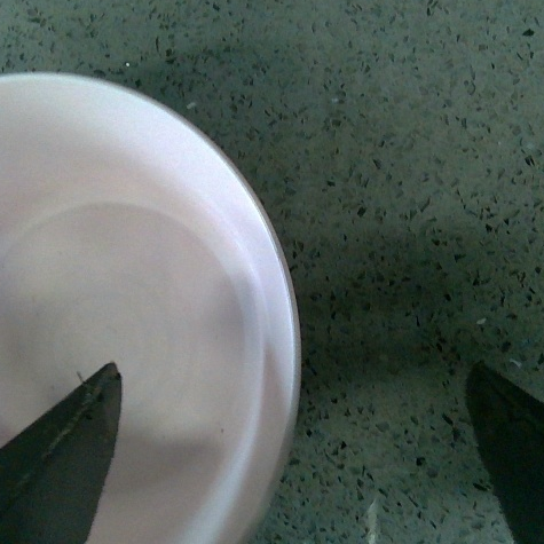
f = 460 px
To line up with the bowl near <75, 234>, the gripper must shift left.
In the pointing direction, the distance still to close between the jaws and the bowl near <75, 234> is 46 mm.
